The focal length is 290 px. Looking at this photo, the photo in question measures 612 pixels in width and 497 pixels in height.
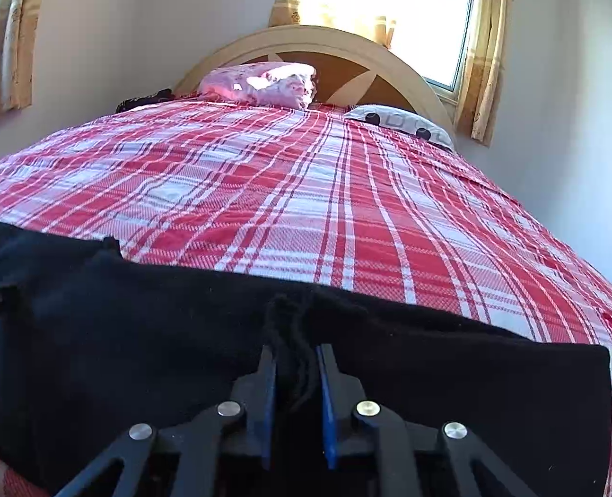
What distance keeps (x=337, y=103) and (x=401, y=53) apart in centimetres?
57.6

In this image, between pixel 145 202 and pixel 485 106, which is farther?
pixel 485 106

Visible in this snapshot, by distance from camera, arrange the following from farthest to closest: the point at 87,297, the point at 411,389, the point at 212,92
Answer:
the point at 212,92, the point at 87,297, the point at 411,389

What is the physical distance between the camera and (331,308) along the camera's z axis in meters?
0.126

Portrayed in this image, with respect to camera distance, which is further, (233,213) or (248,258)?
(233,213)

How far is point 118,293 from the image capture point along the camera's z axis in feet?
0.456

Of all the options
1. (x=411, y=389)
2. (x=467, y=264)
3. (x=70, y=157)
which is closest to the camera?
(x=411, y=389)

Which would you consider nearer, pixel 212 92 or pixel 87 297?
pixel 87 297

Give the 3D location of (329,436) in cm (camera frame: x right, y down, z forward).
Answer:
(0.7, 4.9, 6.4)

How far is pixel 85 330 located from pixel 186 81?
2.013 m

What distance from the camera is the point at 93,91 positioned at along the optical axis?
132.5cm

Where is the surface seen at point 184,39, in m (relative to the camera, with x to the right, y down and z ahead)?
(-0.801, -1.470, 1.484)

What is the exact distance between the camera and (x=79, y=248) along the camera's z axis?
0.542ft

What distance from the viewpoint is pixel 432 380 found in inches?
4.25

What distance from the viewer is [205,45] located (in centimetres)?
151.8

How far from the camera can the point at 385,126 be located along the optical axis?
4.385 feet

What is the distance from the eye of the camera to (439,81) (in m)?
1.595

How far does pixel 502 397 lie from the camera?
0.328 ft

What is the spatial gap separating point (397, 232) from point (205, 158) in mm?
310

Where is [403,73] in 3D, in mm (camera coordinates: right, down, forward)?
(609, -1096, 1496)

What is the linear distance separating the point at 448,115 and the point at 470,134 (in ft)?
0.662

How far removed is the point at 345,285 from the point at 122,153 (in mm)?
446

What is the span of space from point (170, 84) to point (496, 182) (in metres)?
2.418
